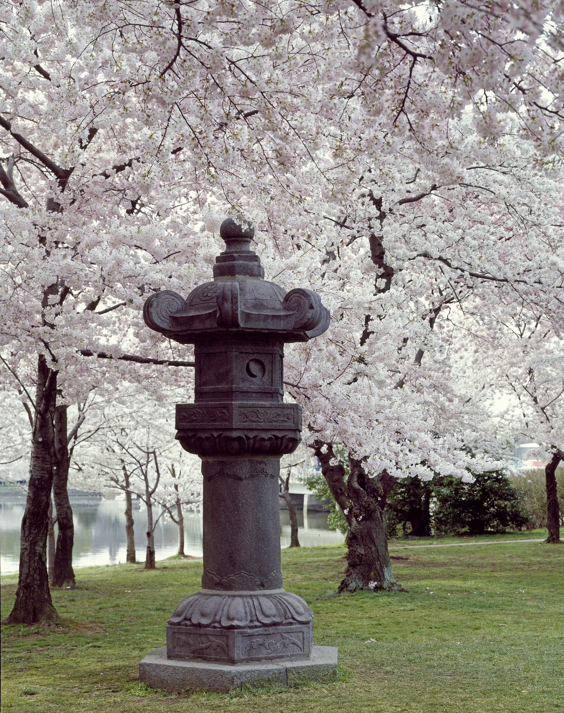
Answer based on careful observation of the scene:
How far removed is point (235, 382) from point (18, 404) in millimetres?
18822

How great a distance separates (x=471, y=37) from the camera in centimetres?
381

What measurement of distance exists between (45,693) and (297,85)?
18.8 ft

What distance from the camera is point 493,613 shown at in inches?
416

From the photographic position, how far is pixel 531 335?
18.8 m

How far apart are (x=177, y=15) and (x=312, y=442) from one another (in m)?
8.26

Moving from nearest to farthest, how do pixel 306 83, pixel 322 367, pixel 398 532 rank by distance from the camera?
1. pixel 306 83
2. pixel 322 367
3. pixel 398 532

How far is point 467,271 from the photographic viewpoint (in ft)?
44.2

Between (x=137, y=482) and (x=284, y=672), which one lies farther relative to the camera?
(x=137, y=482)

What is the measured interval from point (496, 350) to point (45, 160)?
1222cm

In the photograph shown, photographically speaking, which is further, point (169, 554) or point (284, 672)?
point (169, 554)

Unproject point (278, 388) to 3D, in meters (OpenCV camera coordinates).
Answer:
(-0.03, 0.25, 6.32)

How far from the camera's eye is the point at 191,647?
591 centimetres

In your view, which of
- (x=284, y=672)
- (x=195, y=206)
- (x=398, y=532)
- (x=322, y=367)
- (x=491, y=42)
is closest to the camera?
(x=491, y=42)

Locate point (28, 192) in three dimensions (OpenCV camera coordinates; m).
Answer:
(-4.42, -2.87, 14.24)

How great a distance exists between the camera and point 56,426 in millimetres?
15156

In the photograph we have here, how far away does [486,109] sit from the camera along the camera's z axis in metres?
4.48

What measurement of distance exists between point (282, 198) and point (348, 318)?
7.06ft

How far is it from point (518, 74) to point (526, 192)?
9.62m

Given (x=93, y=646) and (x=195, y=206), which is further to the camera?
(x=195, y=206)

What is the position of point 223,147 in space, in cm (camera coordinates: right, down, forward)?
(-42, -148, 579)

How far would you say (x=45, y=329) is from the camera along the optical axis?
895cm

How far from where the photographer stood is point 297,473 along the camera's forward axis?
30.7 m
